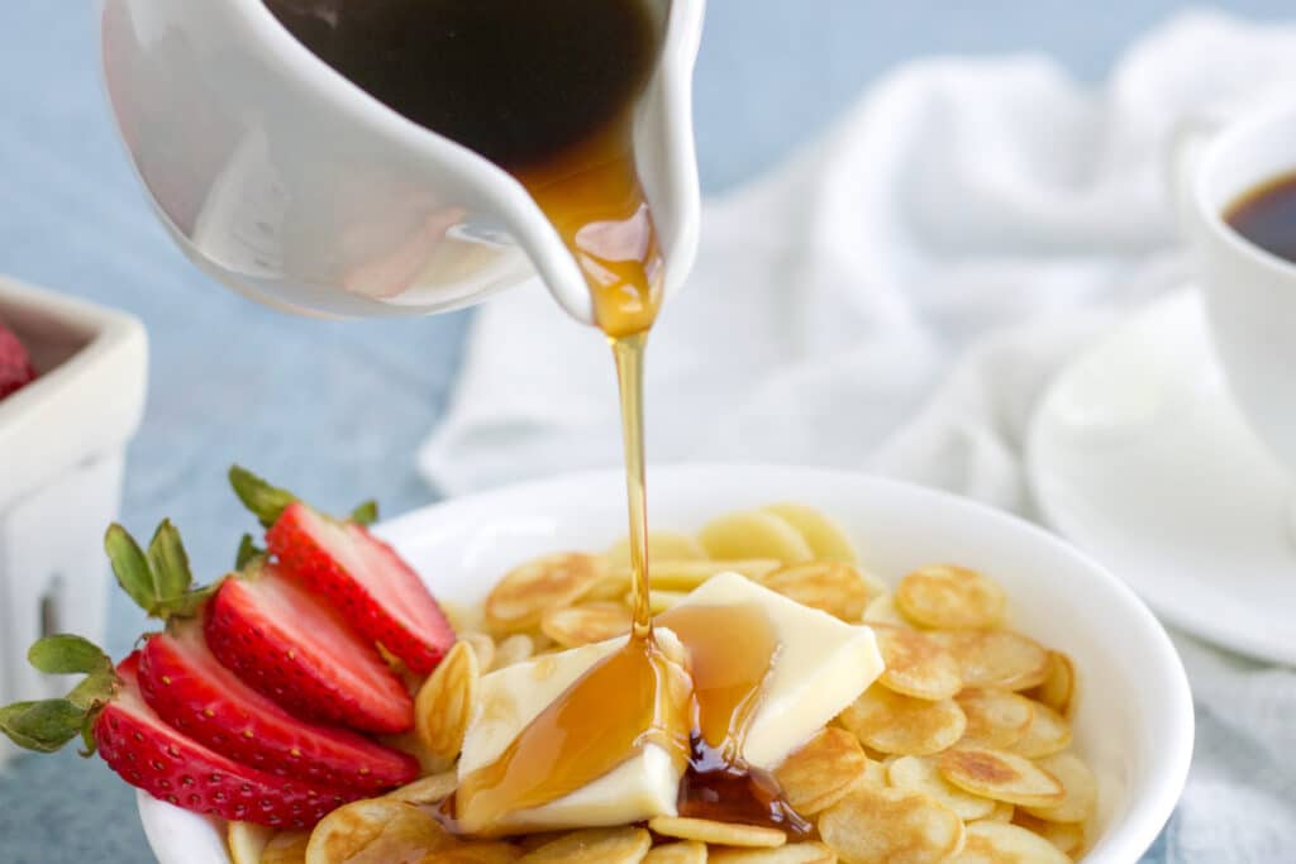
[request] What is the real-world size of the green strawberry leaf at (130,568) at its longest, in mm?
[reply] 15 mm
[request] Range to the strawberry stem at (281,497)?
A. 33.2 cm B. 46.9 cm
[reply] B. 46.9 cm
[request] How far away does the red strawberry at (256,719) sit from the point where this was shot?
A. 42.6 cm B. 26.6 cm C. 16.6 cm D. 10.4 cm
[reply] A. 42.6 cm
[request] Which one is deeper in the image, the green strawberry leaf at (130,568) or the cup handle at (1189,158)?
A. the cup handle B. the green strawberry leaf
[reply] A. the cup handle
